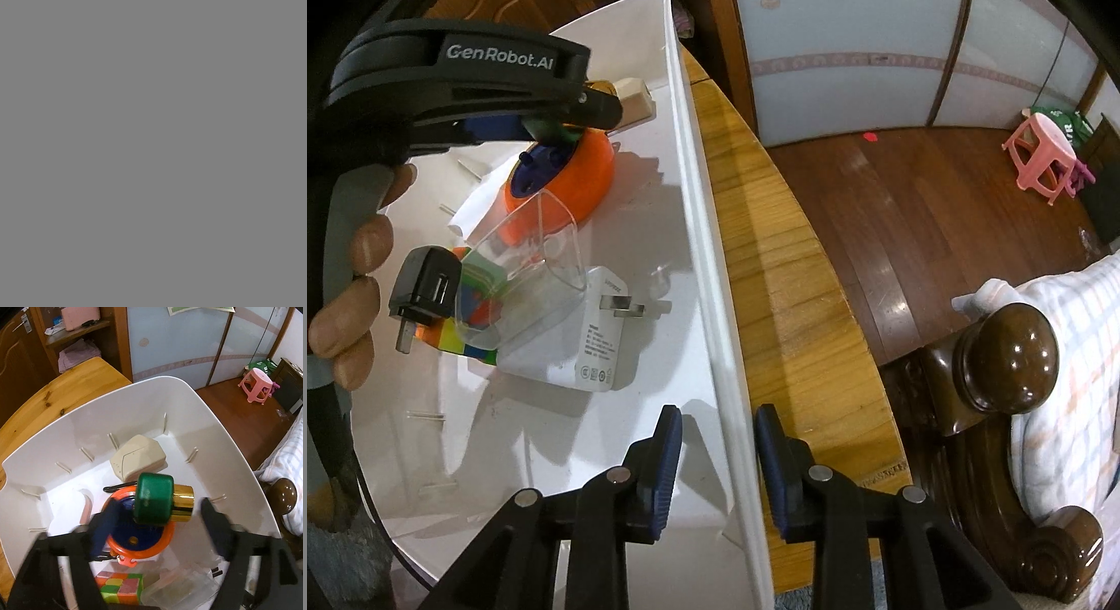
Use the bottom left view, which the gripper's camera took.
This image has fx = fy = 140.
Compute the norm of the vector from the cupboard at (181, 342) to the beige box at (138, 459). About 0.83 m, straight-line.
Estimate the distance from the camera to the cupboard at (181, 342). 0.61 m from the camera.
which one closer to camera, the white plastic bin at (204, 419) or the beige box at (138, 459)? That would be the white plastic bin.
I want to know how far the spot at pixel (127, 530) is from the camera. 0.12 m, roughly.
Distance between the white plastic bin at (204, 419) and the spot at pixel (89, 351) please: Approximately 0.93 m.
